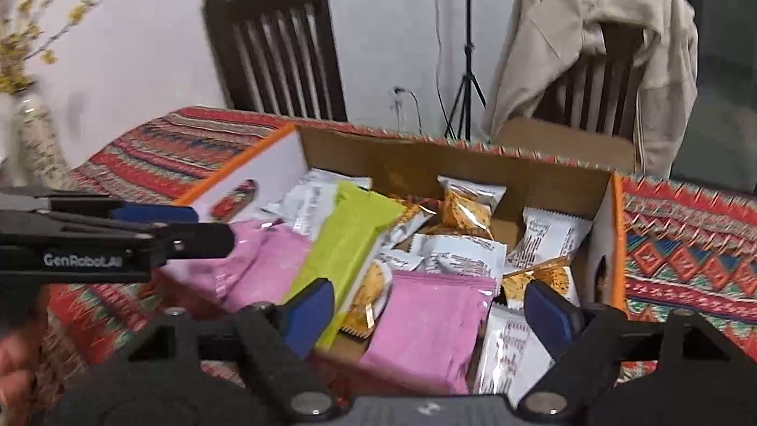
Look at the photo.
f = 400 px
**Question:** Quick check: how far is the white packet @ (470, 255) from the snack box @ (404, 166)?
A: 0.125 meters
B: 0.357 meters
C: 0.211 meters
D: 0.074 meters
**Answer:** A

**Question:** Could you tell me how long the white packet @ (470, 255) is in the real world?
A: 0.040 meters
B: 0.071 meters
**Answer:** B

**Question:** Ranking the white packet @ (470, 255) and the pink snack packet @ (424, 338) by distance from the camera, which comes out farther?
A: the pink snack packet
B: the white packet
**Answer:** B

